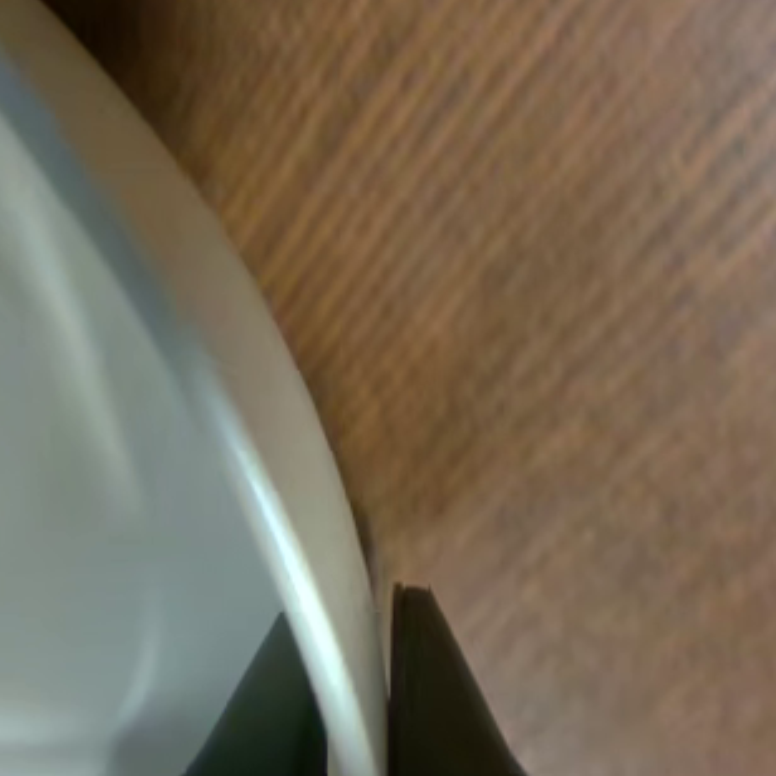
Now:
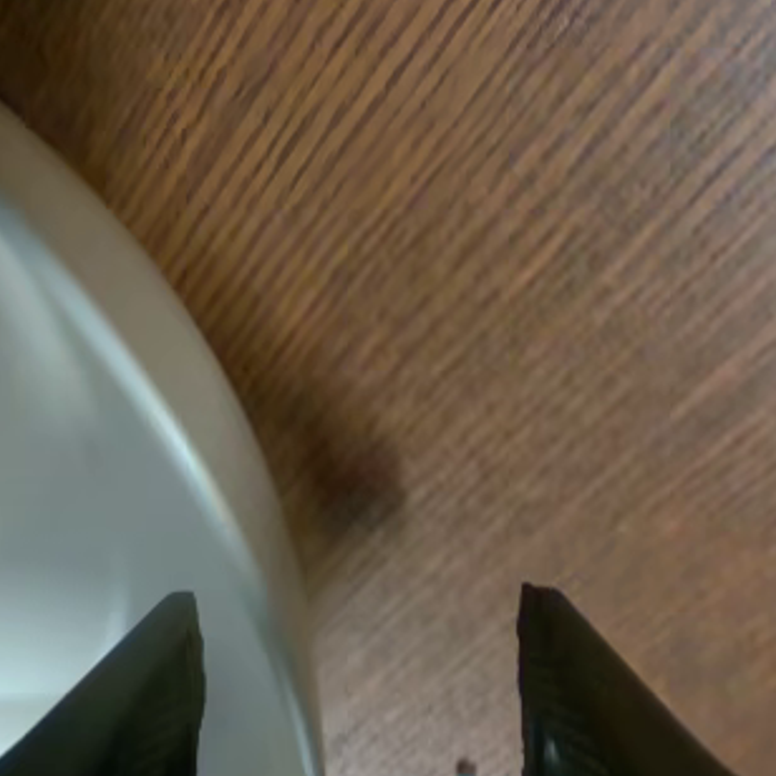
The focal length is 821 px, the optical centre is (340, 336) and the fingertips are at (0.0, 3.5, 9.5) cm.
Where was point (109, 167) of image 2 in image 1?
[212, 154]
